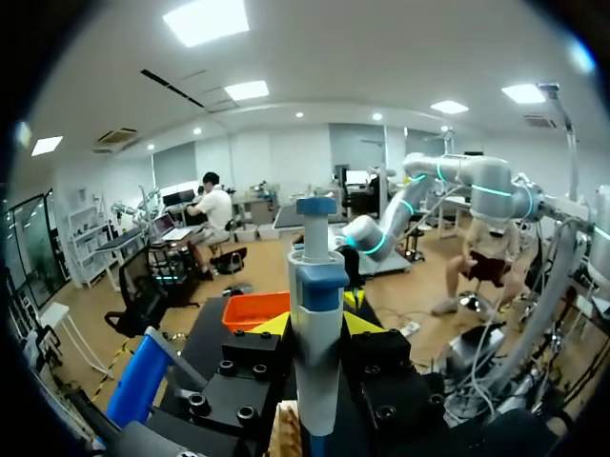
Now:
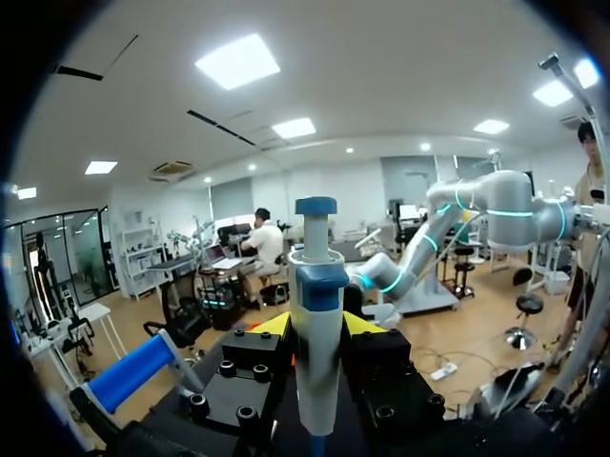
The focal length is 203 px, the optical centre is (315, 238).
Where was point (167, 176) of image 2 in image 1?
[110, 146]
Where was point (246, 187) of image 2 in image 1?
[189, 152]
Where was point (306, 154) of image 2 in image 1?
[255, 117]
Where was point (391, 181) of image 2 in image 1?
[336, 146]
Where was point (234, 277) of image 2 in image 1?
[185, 248]
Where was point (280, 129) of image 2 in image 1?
[232, 91]
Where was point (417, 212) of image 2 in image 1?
[365, 178]
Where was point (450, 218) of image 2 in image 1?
[423, 187]
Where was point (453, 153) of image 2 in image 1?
[404, 125]
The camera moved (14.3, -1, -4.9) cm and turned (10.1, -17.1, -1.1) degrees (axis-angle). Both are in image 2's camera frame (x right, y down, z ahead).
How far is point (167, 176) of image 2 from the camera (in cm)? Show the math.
Match in image 1: (110, 146)
Lens distortion: too large to triangulate
Estimated depth ≈ 362.3 cm
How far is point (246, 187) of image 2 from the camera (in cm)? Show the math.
Match in image 1: (189, 152)
Lens distortion: too large to triangulate
Estimated depth ≈ 565.6 cm
